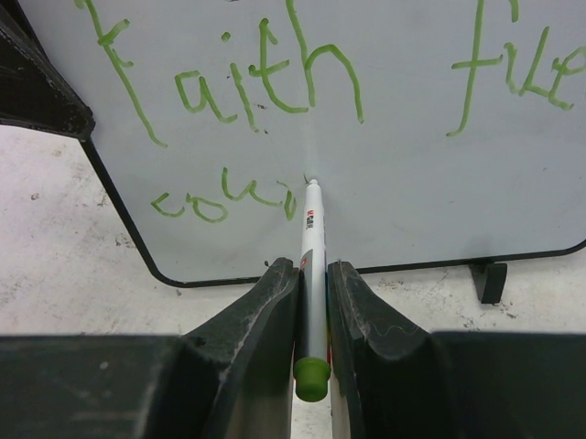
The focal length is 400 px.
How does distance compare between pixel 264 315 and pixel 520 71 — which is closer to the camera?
pixel 264 315

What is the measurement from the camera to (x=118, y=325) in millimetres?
283

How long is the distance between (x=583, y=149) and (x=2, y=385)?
251 millimetres

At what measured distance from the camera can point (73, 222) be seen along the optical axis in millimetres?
328

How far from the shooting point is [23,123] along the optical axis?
0.18 metres

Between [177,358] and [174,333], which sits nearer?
[177,358]

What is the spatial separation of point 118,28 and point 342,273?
137 millimetres

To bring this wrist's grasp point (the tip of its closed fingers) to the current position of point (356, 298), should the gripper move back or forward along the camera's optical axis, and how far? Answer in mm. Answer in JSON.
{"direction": "back", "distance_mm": 51}

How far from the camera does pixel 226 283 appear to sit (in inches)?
10.84

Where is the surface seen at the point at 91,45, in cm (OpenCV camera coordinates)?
(-8.5, -7.3, 17.2)

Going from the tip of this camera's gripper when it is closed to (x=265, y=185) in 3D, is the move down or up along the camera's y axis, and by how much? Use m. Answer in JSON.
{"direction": "up", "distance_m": 0.037}

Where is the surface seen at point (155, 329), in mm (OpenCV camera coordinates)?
(-94, 76, 279)

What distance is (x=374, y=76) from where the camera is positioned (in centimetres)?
17.9

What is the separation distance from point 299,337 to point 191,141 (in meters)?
0.13

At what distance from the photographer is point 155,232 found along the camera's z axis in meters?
0.24

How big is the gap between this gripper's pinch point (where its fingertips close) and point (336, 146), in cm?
8.0

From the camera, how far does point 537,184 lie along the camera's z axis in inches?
8.53

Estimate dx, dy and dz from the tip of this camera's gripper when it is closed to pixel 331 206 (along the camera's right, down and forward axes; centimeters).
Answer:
(1.6, -2.6, 8.1)

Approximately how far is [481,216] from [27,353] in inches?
9.55

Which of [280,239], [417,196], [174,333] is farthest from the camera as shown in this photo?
[174,333]

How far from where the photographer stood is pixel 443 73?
177 mm

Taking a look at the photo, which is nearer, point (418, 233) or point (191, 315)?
point (418, 233)

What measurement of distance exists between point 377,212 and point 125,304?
0.621ft

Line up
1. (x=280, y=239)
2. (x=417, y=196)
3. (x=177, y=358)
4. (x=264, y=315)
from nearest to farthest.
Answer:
(x=177, y=358) → (x=264, y=315) → (x=417, y=196) → (x=280, y=239)

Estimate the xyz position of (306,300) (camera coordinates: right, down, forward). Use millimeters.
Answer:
(4, 25, 120)

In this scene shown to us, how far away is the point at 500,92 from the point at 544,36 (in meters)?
0.03

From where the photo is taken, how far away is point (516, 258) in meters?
0.26
